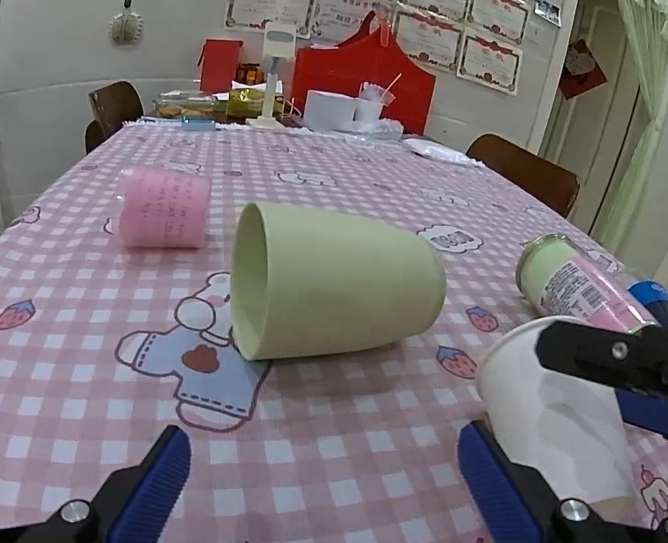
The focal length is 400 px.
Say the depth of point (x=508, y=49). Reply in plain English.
Estimated at 127.5 centimetres.
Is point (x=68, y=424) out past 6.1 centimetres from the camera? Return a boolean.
True
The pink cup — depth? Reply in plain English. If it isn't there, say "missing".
25.8 centimetres.
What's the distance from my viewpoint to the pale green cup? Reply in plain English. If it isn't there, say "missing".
It's roughly 17.3 centimetres from the lens.
